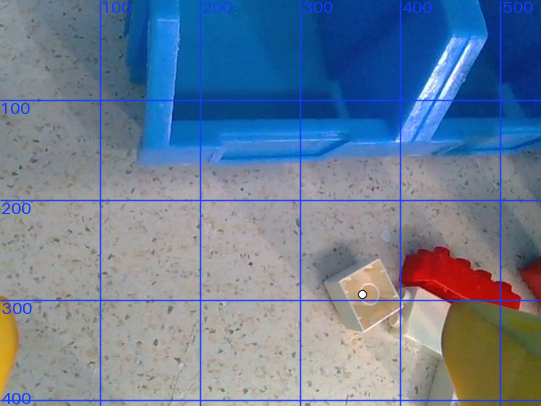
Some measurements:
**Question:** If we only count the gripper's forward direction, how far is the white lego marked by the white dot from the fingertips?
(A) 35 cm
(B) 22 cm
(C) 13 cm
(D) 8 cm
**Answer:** C

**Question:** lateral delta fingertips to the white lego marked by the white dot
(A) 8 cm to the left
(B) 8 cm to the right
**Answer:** B

